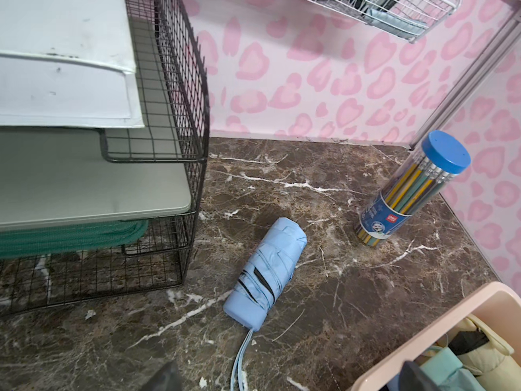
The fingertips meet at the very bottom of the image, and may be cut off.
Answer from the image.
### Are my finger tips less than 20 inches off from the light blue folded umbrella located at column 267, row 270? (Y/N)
Y

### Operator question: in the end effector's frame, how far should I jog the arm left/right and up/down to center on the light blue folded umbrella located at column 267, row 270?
left by 1.2 inches / down by 5.1 inches

